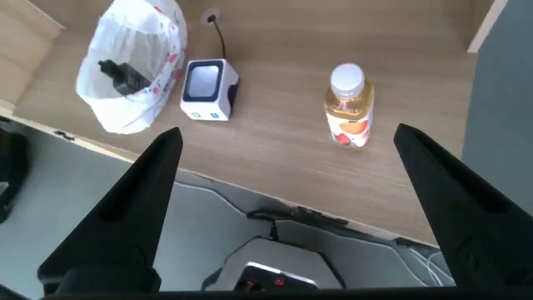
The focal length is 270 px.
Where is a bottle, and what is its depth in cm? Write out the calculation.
Pixel: (348, 104)
Opposite edges: (325, 103), (372, 106)
Span in pixels = sqrt((372 - 325)^2 + (106 - 103)^2) = 47 px
Actual span ≈ 6.1 cm
Depth = focal length * actual span / span in pixels = 270 * 6.1 / 47 = 35.0 cm
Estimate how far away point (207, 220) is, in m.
1.294
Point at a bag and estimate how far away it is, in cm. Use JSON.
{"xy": [139, 38], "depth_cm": 72.8}
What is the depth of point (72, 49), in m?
0.857
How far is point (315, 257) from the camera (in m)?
0.918
